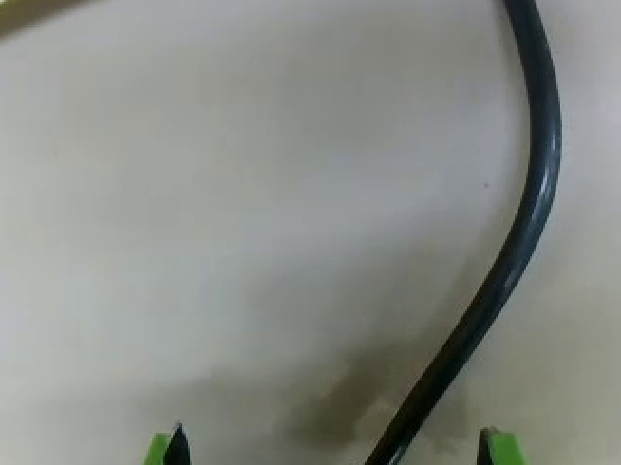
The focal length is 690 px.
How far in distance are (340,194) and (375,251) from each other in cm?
1.5

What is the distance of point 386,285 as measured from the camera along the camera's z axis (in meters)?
0.160

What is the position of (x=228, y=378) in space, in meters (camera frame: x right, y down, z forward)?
(-0.021, 0.037, 0.172)

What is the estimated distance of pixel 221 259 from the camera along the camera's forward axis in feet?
0.544

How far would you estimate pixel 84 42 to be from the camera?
16.2 centimetres

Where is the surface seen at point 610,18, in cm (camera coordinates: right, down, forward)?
(6.7, -4.9, 13.9)

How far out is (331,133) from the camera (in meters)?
0.155

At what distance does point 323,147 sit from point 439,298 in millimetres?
44

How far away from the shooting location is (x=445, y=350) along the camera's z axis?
15.5cm

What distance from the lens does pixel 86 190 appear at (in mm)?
169

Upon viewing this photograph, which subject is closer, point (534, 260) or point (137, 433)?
point (534, 260)

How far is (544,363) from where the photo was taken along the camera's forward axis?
0.511 ft

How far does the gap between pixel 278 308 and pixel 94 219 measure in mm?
53

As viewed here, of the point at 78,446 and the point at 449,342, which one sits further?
the point at 78,446

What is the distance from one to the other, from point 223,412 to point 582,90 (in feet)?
0.389

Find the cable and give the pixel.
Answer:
[544, 166]

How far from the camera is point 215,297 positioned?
0.168 m
